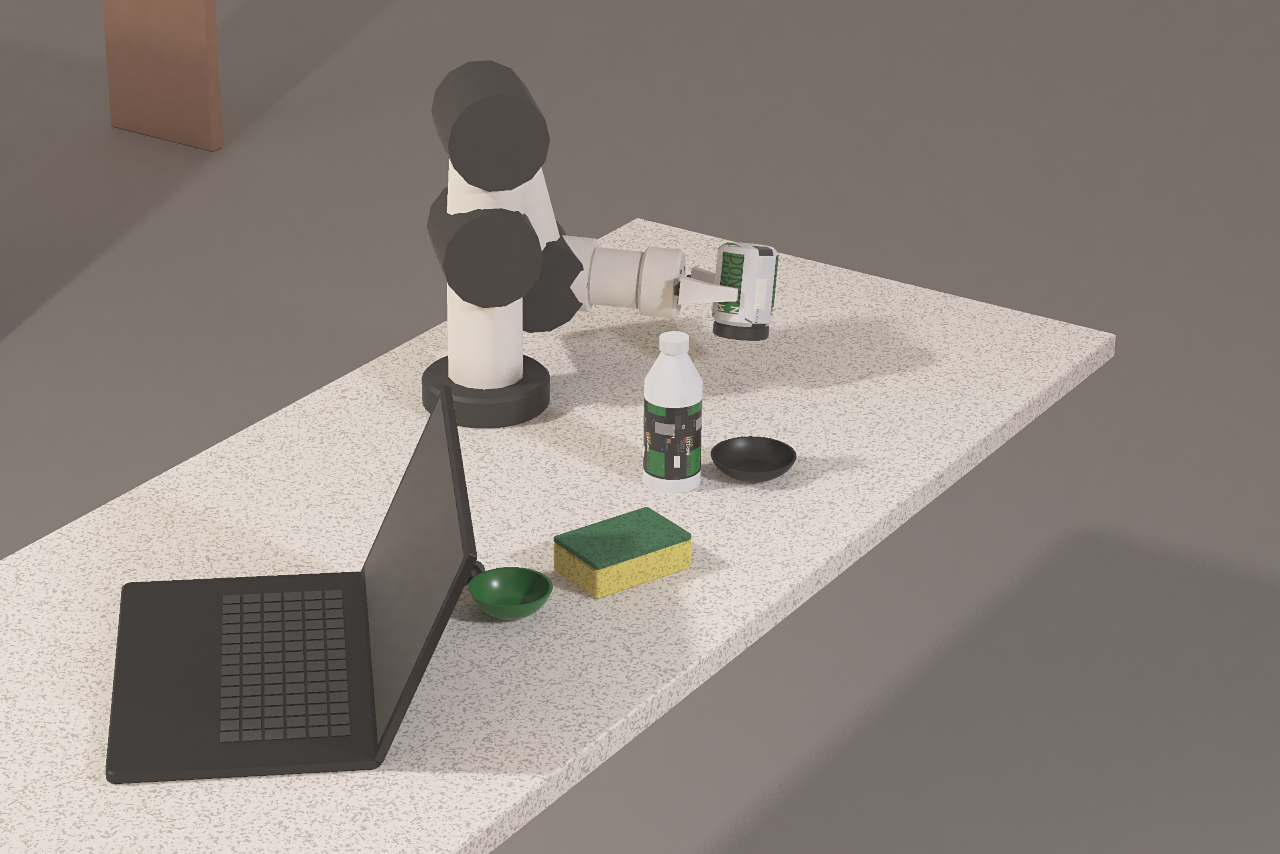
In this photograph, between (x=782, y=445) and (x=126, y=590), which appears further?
(x=782, y=445)

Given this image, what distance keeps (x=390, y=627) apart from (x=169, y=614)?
245 millimetres

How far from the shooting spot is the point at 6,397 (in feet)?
15.444

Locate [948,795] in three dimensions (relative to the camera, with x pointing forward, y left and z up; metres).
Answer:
(3.625, -0.400, -0.478)

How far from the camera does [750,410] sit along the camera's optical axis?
10.009 feet

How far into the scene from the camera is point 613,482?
288.6 cm

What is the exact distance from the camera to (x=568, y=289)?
3056mm

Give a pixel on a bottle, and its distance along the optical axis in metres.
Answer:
[672,418], 2.829 metres

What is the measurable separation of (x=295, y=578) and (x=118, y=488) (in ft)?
5.932

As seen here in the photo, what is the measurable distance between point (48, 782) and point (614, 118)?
3.850 meters

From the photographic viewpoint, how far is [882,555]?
4.229m

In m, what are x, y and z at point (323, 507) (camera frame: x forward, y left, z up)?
(2.826, 0.320, -0.081)

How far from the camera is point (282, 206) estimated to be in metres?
5.544

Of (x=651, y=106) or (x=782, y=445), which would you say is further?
(x=651, y=106)

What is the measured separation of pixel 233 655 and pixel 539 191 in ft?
2.276

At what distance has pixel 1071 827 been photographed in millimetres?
3561

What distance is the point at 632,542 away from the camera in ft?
8.803

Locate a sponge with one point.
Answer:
(622, 552)
